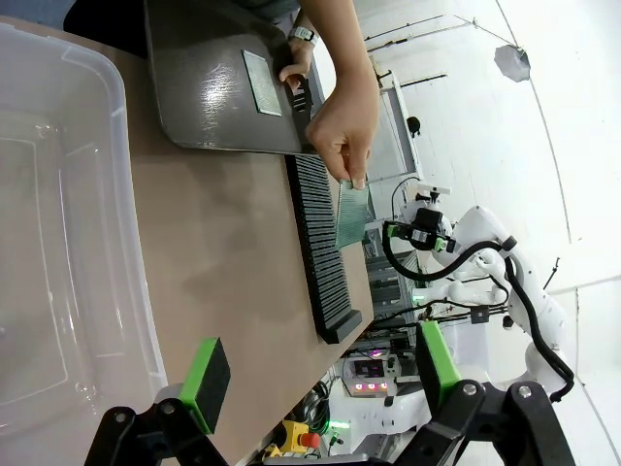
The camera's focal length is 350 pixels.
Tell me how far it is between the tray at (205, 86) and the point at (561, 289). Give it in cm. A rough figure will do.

Around 420 centimetres.

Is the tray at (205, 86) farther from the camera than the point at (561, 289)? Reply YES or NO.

NO.

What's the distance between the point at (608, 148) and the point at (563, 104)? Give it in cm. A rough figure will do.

Around 73 centimetres.

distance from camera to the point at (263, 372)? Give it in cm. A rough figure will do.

Around 55 centimetres.

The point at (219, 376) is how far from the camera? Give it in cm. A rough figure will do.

Around 13 centimetres.

